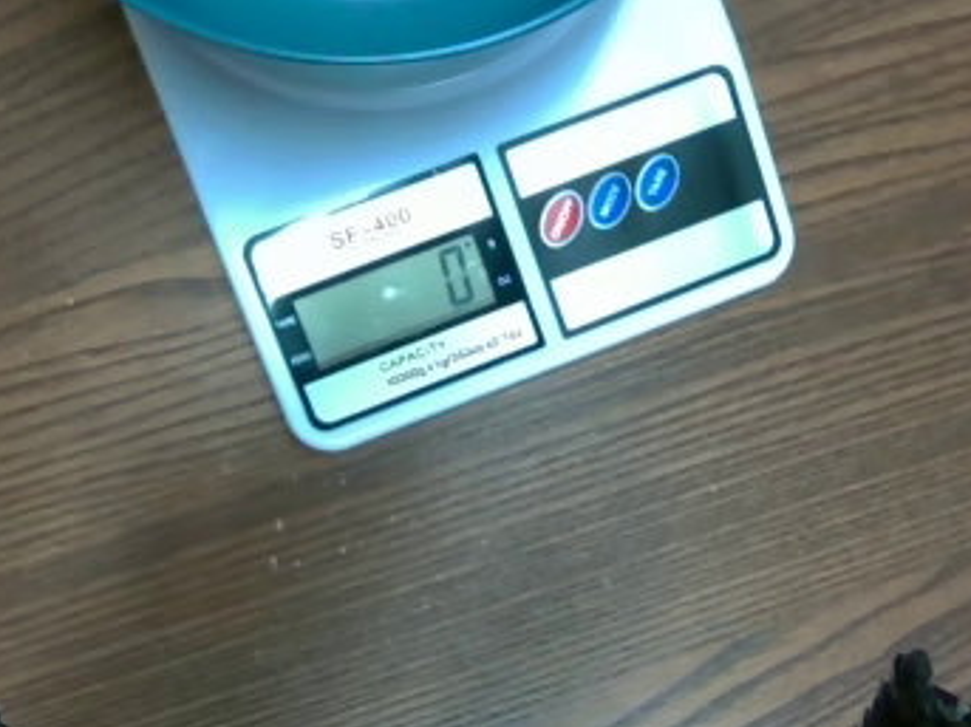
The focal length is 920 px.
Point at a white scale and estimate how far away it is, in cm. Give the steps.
Location: (482, 210)
Endpoints: (216, 240), (734, 44)
Size in pixels = √((734 − 216)² + (240 − 44)²) = 554 px
Physical size ≈ 15.1 cm
Depth = focal length × physical size ÷ size in pixels = 920 × 15.1 ÷ 554 = 25.1 cm
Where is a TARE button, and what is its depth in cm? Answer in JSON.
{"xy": [658, 179], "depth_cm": 25.3}
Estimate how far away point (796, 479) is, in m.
0.277
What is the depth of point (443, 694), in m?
0.272
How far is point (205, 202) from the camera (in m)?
0.242
